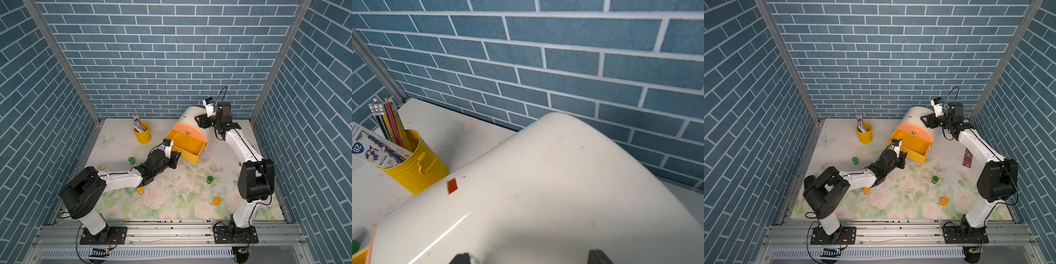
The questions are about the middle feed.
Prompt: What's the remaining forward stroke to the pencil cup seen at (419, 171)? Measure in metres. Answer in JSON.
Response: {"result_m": 0.264}

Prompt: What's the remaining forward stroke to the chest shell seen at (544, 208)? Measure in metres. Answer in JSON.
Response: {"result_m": 0.026}

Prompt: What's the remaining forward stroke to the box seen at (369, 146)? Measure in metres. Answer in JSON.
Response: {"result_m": 0.243}

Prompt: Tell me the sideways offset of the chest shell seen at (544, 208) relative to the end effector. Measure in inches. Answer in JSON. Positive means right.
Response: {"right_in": 0.4}

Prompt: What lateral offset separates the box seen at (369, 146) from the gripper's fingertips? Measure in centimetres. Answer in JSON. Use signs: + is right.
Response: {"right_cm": -27.1}

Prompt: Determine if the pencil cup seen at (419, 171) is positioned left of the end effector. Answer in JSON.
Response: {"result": true}

